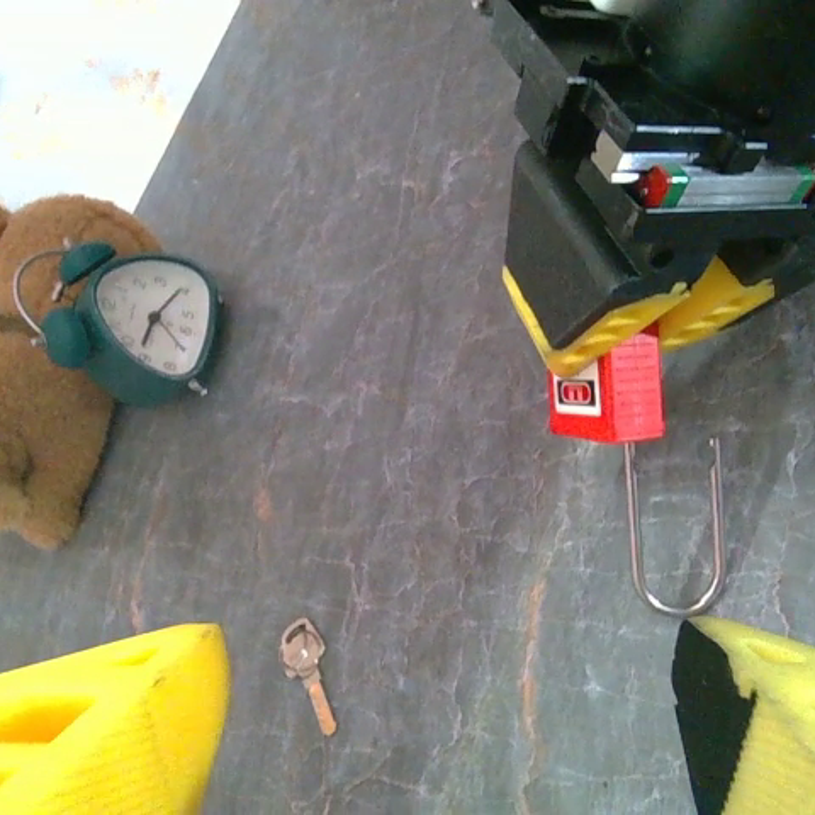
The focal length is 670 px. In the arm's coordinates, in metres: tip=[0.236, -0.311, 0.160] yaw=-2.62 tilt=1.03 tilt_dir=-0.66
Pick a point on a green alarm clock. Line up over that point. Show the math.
Green alarm clock: at (138, 330)
Going straight down, the gripper lands at: (710, 699)
Gap right in the image: about -0.276 m
Gap up in the image: about 0.210 m
Image right, in the arm's axes = (cos(yaw), sin(yaw)) = (cos(-2.62), sin(-2.62)) = (-0.867, -0.498)
Image up, in the arm's axes = (-sin(yaw), cos(yaw)) = (0.498, -0.867)
Move = gap right * image right + gap up * image up = -0.276 * (-0.867, -0.498) + 0.210 * (0.498, -0.867) = (0.344, -0.045) m
Goal = tip + move = (0.236, -0.311) + (0.344, -0.045) = (0.580, -0.356) m
Distance to move = sqrt(0.344^2 + (-0.045)^2) = 0.347 m
Lined up before the move (within 0.02 m)? 0.347 >= 0.02, so no
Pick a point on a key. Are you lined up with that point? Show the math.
Key: at (299, 646)
Going straight down, the gripper lands at: (710, 699)
Gap right in the image: about -0.176 m
Gap up in the image: about 0.029 m
Image right, in the arm's axes = (cos(yaw), sin(yaw)) = (cos(-2.62), sin(-2.62)) = (-0.867, -0.498)
Image up, in the arm's axes = (-sin(yaw), cos(yaw)) = (0.498, -0.867)
Move = gap right * image right + gap up * image up = -0.176 * (-0.867, -0.498) + 0.029 * (0.498, -0.867) = (0.167, 0.063) m
Goal = tip + move = (0.236, -0.311) + (0.167, 0.063) = (0.403, -0.248) m
Distance to move = sqrt(0.167^2 + 0.063^2) = 0.178 m
Lined up (within 0.02 m)? 0.178 >= 0.02, so no
